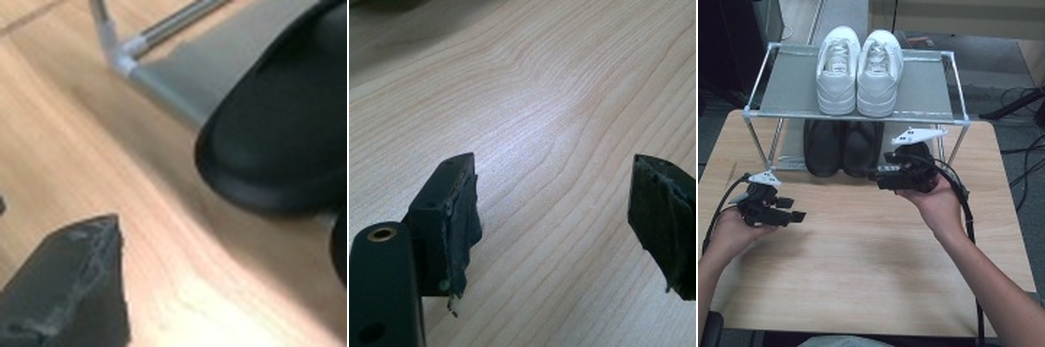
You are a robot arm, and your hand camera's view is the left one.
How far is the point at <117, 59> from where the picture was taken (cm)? Looks like 41.6 centimetres.
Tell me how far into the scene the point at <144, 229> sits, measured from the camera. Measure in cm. The depth is 33.8 centimetres.
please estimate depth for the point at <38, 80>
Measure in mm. The depth is 433 millimetres.
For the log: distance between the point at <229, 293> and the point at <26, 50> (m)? Estimated: 0.238 metres.
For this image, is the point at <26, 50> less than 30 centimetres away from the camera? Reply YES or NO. NO.
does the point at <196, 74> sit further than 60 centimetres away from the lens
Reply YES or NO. NO.
